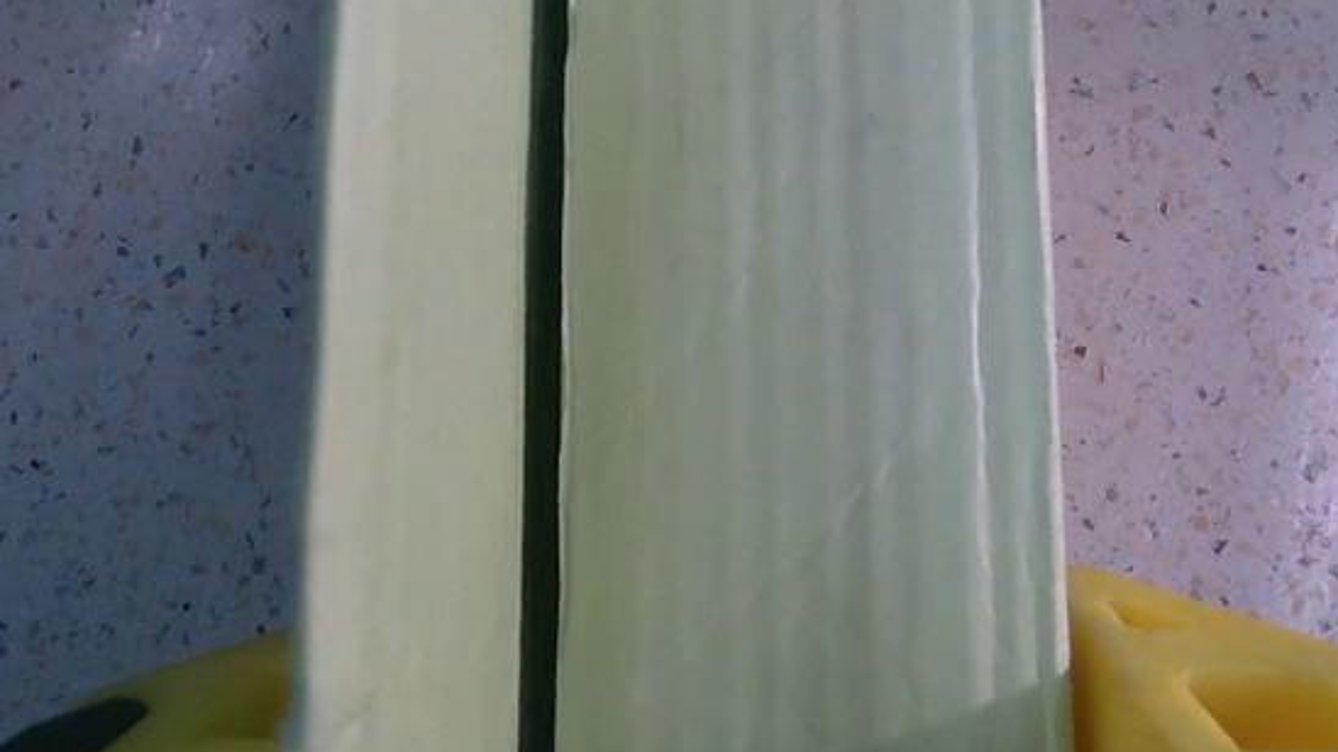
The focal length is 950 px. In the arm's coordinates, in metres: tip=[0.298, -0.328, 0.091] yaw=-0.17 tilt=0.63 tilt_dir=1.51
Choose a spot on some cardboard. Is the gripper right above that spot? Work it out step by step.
Cardboard: at (811, 660)
Going straight down, the gripper lands at: (794, 616)
Gap right in the picture ≈ 0.004 m
Gap up in the picture ≈ 0.003 m
Picture right, in the arm's axes = (cos(yaw), sin(yaw)) = (cos(-0.17), sin(-0.17)) = (0.986, -0.169)
Picture up, in the arm's axes = (-sin(yaw), cos(yaw)) = (0.169, 0.986)
Move = gap right × picture right + gap up × picture up = 0.004 × (0.986, -0.169) + 0.003 × (0.169, 0.986) = (0.004, 0.002) m
Target = tip + move = (0.298, -0.328) + (0.004, 0.002) = (0.302, -0.326) m
Length of the move = √(0.004² + 0.002²) = 0.004 m
Lined up (within 0.02 m)? 0.004 < 0.02, so yes
